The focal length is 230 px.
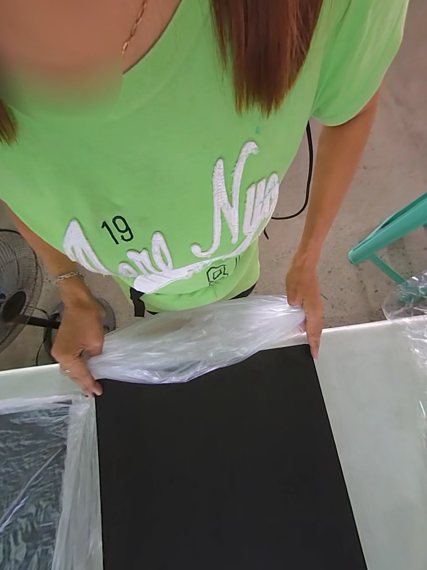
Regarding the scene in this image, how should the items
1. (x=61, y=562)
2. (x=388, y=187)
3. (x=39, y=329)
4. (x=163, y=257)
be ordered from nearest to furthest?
(x=163, y=257)
(x=61, y=562)
(x=39, y=329)
(x=388, y=187)

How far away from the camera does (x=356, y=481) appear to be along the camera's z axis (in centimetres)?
36.5

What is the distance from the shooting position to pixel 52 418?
1.275 ft

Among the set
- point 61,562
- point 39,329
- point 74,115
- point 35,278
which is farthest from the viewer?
point 39,329

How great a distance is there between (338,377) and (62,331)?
1.526 ft

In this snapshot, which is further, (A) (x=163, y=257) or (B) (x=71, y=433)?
(B) (x=71, y=433)

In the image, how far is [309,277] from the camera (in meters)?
0.375

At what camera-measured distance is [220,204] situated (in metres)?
0.206

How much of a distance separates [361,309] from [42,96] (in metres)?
1.553

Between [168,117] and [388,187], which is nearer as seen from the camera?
[168,117]

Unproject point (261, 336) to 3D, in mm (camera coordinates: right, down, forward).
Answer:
(81, 86, 391)

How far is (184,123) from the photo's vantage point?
154mm

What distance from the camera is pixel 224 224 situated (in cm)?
22.1

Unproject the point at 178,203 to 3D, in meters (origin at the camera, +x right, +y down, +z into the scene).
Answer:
(-0.030, -0.070, 0.201)

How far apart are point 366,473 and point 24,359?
1722mm

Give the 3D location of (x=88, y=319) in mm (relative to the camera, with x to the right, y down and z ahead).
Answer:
(-184, 50, 343)

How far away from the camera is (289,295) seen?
387 mm

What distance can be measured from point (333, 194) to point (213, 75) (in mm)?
271

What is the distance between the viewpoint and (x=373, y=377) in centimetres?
42.5

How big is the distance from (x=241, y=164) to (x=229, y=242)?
7.5 cm

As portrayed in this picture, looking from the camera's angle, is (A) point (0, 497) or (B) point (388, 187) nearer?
(A) point (0, 497)

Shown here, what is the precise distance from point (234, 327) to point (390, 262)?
4.867 ft

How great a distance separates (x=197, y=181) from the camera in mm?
189
